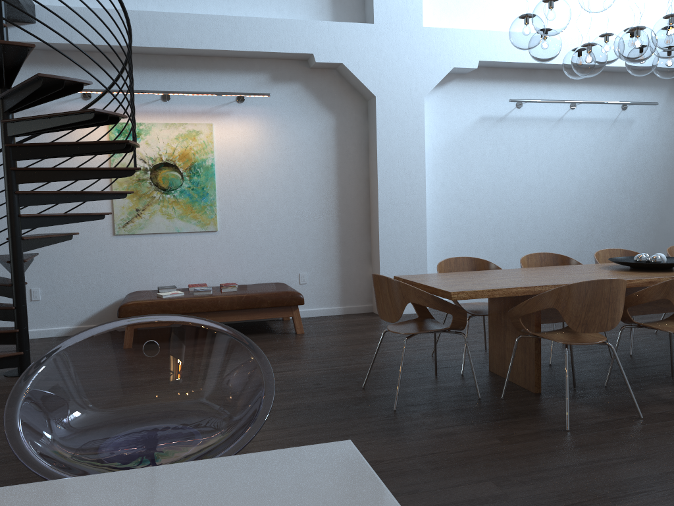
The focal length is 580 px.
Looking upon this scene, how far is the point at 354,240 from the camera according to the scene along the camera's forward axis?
23.1 ft

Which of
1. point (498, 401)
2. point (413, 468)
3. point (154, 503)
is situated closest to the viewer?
point (154, 503)

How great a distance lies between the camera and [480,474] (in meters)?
2.75

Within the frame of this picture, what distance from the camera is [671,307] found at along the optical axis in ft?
14.7

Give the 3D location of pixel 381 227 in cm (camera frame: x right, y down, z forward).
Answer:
(52, -30, 680)

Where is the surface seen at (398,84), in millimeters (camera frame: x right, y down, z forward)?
(711, -1950, 6743)

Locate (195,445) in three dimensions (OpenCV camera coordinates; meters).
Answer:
(-0.29, 0.39, 1.20)

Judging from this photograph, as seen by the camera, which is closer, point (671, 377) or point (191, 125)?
point (671, 377)

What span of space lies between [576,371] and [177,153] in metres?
4.55

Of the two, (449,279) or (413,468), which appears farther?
(449,279)

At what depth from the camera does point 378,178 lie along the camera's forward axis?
6.75m

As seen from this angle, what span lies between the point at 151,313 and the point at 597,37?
178 inches

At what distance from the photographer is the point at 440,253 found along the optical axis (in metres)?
7.34

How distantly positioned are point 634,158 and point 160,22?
6.33 metres

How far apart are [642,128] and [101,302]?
730cm

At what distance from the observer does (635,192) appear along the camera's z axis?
26.4 feet

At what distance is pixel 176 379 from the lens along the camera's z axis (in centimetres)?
141

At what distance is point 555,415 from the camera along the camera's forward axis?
11.4 feet

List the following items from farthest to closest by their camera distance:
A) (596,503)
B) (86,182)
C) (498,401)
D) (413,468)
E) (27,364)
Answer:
(86,182) → (27,364) → (498,401) → (413,468) → (596,503)

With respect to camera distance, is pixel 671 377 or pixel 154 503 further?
pixel 671 377

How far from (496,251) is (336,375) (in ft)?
12.6

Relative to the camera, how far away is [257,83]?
6616 millimetres

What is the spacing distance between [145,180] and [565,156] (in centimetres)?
531
